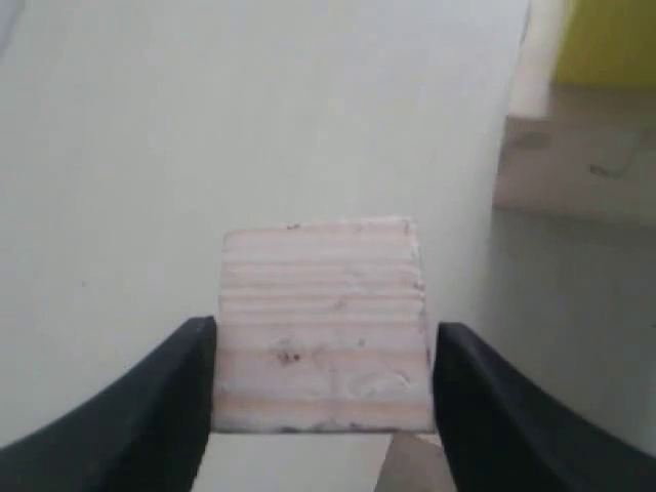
Let me know the depth of point (188,227). No need to be exact. Answer in a sentence. Answer: The distance from the camera to point (188,227) comes out to 10 inches.
Of point (420,16) and point (531,202), is the latter farther from the camera? Reply YES or NO. Answer: NO
How much distance lies between point (420,16) and point (464,202), point to point? No need to be exact. Answer in a sentence. Answer: A straight line from point (420,16) to point (464,202) would be 4 inches long.
camera to point (47,186) distance pls
No need to be exact. Answer in a sentence. Answer: The z-distance from the camera to point (47,186) is 11 inches.
How far is point (174,166) from where the picture was taken? No need to be exact. Answer in a sentence. Answer: Along the camera's viewing axis, point (174,166) is 11 inches out.
Camera distance of point (464,202)? No need to be exact. Answer in a sentence. Answer: Point (464,202) lies at roughly 9 inches from the camera.
Depth of point (554,134) from the viewer? No need to be exact. Answer in a sentence. Answer: Point (554,134) appears at a camera distance of 6 inches.
